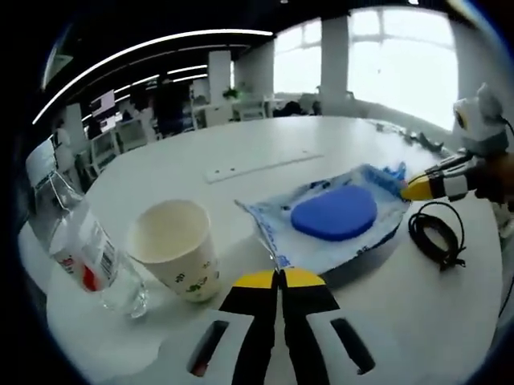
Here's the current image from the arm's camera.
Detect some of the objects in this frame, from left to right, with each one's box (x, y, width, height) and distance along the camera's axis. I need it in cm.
white paper cup: [126, 200, 94, 102], 13.1 cm
white power strip: [204, 149, 119, 35], 34.5 cm
green potted plant: [222, 87, 17, 12], 289.0 cm
white chair: [234, 99, 33, 22], 279.4 cm
blue oval object: [291, 185, 86, 56], 17.1 cm

